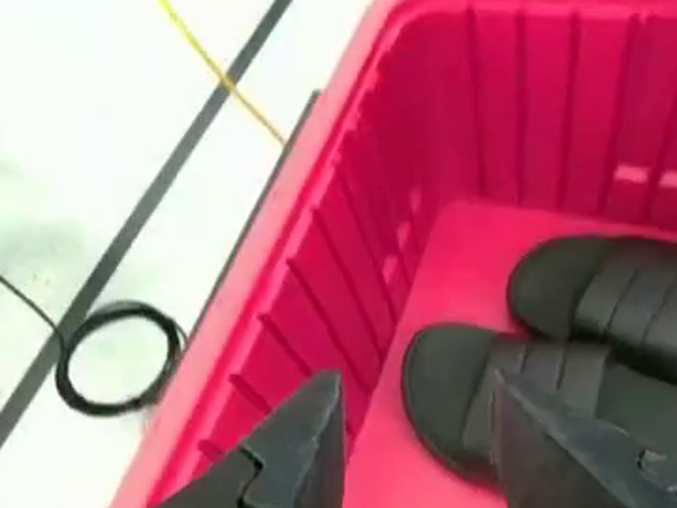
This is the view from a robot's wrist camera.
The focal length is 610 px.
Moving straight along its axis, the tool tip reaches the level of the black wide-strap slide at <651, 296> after 0.269m.
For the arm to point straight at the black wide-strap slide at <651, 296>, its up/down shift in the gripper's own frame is 0.086m down.
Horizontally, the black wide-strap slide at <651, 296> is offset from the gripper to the right.
